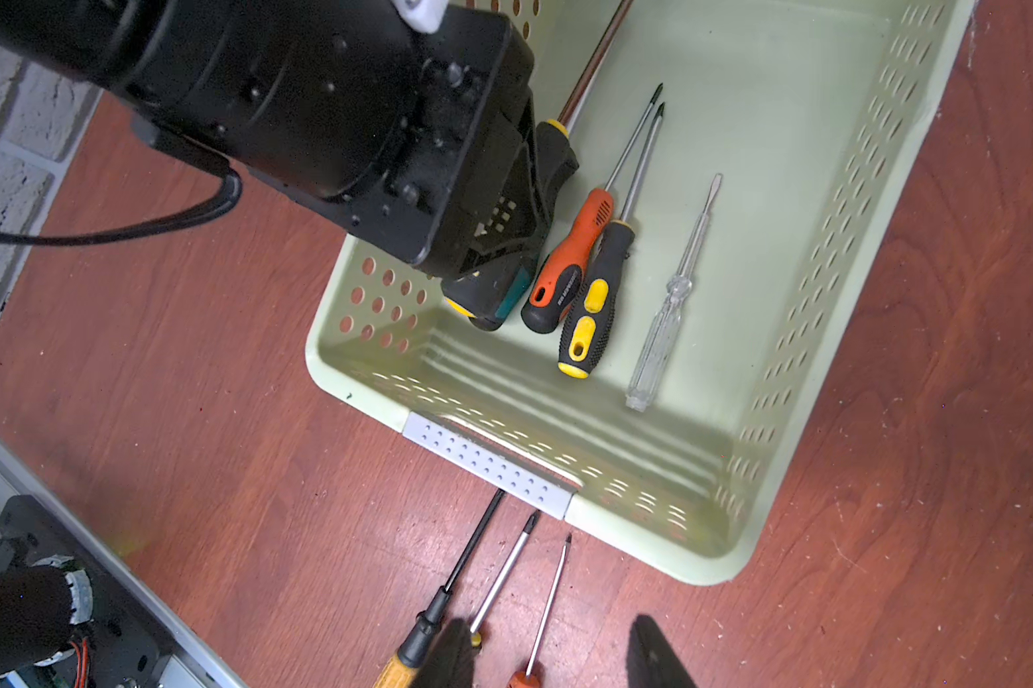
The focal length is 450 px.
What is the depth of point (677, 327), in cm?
25.0
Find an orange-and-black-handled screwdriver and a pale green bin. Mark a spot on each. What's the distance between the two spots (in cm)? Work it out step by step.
Orange-and-black-handled screwdriver: at (555, 288), depth ≈ 24.7 cm
Pale green bin: at (803, 89), depth ≈ 24.6 cm
Difference across the image ≈ 17.0 cm
Depth difference = 24.7 − 24.6 = 0.1 cm
Straight-line distance = √(difference across the image² + depth difference²) = √(17.0² + 0.1²) = 17.0 cm
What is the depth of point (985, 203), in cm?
22.1
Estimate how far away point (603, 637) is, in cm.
24.5
